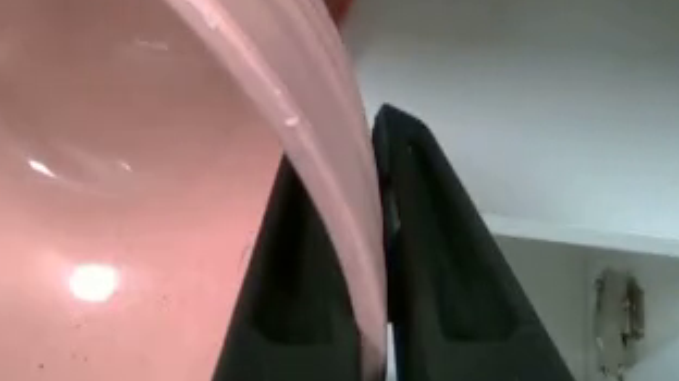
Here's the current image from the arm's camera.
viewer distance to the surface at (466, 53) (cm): 30.5
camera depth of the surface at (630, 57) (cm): 29.9
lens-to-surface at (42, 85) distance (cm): 15.0
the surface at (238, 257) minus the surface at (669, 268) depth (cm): -23.5
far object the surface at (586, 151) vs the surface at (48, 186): surface at (586, 151)
